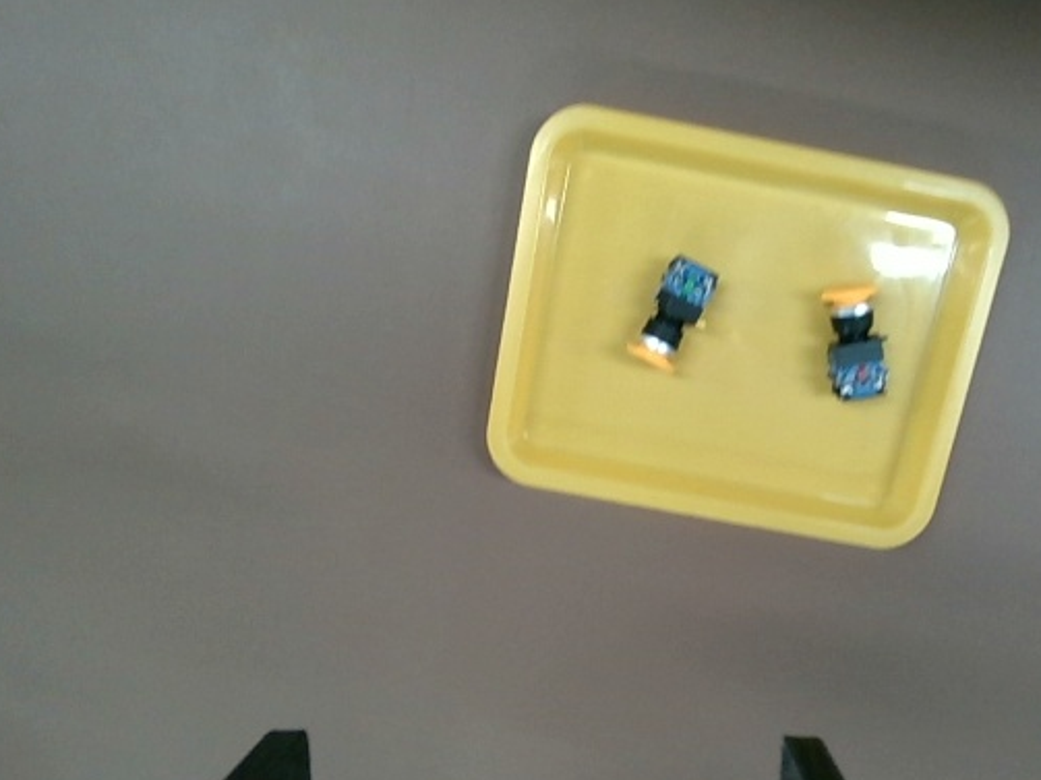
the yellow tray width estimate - 33.3 cm
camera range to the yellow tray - 60.7 cm
